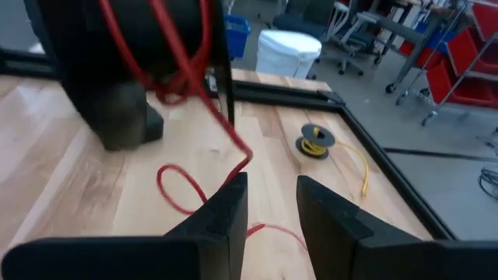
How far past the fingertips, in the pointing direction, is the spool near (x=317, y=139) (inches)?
roughly 13.5 in

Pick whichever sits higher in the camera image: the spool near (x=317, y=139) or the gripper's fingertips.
the spool near (x=317, y=139)

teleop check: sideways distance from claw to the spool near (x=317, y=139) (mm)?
112 mm right

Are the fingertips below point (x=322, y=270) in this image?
no

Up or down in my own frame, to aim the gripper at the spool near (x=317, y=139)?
down

